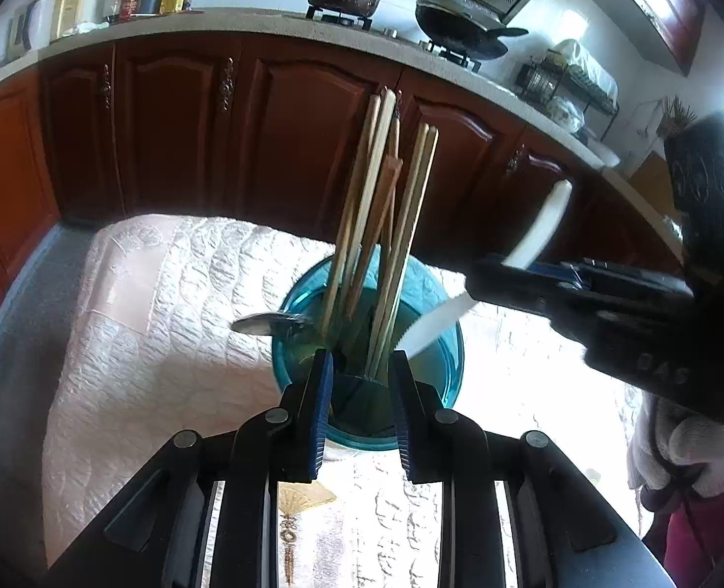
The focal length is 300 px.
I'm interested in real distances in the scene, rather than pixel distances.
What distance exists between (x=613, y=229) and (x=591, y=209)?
0.132 m

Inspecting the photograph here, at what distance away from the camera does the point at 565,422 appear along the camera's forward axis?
0.327 meters

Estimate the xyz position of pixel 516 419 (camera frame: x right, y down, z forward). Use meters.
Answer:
(0.188, 0.154, 0.311)

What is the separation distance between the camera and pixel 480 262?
13.4 centimetres

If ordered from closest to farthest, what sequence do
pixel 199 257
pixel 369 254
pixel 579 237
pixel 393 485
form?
1. pixel 369 254
2. pixel 393 485
3. pixel 199 257
4. pixel 579 237

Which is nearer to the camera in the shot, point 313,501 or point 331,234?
point 313,501

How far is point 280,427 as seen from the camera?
0.243 ft

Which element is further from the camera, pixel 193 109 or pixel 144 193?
pixel 144 193

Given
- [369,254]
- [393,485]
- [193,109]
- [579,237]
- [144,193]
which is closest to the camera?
[369,254]

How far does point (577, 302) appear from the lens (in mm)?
91

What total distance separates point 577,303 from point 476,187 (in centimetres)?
89.9

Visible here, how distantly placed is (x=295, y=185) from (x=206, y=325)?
687 millimetres

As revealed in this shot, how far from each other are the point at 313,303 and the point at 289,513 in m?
0.171

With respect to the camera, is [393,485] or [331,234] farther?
[331,234]

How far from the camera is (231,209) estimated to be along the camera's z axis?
0.879 metres

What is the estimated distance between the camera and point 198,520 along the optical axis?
46 mm

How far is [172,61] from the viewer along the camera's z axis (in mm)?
483

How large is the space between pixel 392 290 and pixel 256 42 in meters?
0.728

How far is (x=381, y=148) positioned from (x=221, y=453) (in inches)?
6.24

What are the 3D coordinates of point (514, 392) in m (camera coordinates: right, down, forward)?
(0.195, 0.126, 0.336)

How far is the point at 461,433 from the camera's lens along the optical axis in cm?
7.3

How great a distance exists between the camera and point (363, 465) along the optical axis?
237mm

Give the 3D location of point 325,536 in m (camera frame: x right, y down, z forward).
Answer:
(-0.028, 0.195, 0.184)
